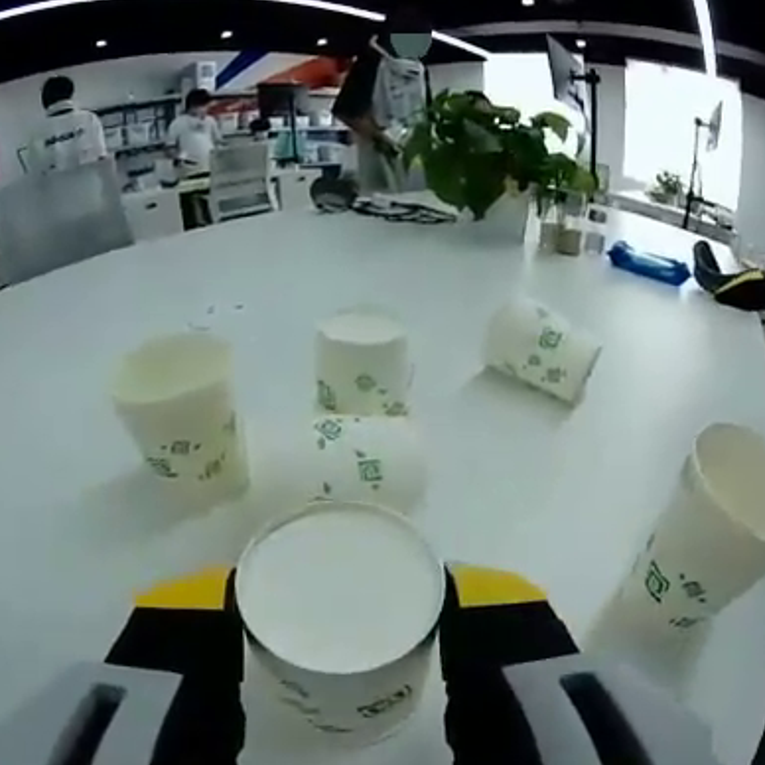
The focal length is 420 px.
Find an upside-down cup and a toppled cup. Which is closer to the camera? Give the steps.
Upside-down cup: pixel (361, 361), depth: about 22.2 cm
Toppled cup: pixel (541, 347), depth: about 29.0 cm
Compare the depths: 22.2 < 29.0
Answer: upside-down cup
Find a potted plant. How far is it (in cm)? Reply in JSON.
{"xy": [487, 146], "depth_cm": 61.5}
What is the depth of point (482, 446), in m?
0.266
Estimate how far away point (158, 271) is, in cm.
67.1
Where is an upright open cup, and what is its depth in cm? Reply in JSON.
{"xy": [180, 411], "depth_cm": 18.9}
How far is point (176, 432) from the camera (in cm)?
19.3
